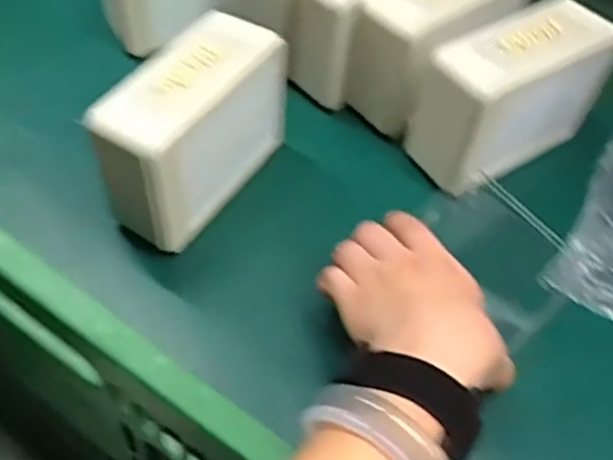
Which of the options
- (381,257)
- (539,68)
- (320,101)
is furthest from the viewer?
(320,101)

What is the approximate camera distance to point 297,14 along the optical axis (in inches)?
19.49

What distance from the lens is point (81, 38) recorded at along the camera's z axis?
1.798 feet

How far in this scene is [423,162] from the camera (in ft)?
1.62

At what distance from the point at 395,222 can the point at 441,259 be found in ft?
0.18

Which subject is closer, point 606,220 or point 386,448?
point 386,448

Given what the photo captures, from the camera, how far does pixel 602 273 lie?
1.485 ft

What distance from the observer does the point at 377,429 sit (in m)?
0.26

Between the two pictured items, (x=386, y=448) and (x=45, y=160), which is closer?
(x=386, y=448)

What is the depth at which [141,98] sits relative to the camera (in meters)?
0.38

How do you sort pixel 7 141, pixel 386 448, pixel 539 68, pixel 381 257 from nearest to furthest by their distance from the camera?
pixel 386 448
pixel 381 257
pixel 539 68
pixel 7 141

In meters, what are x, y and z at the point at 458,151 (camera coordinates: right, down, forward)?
(0.106, -0.055, 0.456)

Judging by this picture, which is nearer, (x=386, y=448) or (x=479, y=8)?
(x=386, y=448)

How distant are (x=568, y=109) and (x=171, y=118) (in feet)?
1.03

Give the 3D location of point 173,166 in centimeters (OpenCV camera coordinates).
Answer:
(-7.9, -3.8, 38.0)

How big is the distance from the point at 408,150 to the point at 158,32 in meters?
0.23

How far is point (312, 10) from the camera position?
1.569ft

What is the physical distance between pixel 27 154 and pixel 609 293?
0.43 metres

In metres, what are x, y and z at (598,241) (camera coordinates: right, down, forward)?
(0.205, 0.008, 0.465)

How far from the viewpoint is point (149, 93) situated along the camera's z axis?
1.271 feet

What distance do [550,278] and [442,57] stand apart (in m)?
0.17

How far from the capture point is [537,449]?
442 millimetres

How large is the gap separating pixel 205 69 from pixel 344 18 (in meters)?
0.12
